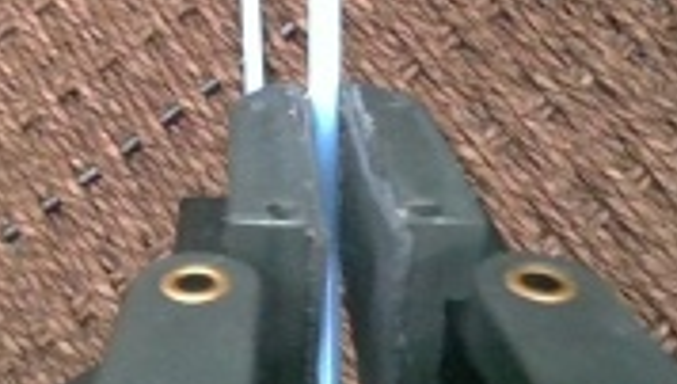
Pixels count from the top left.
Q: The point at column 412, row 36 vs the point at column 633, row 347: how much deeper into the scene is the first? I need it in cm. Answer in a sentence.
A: Compared with the point at column 633, row 347, the point at column 412, row 36 is farther from the lens by 14.0 cm.
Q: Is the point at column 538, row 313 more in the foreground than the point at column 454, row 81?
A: yes
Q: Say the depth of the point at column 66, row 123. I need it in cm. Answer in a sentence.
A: The camera is separated from the point at column 66, row 123 by 21.1 cm.
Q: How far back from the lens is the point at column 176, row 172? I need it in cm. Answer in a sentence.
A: Looking through the camera, the point at column 176, row 172 is about 20.6 cm away.
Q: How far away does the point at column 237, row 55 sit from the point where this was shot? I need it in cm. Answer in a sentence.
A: The z-distance from the camera to the point at column 237, row 55 is 21.0 cm.
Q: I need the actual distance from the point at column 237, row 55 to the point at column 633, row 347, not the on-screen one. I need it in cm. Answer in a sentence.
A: The distance of the point at column 237, row 55 from the point at column 633, row 347 is about 15.8 cm.
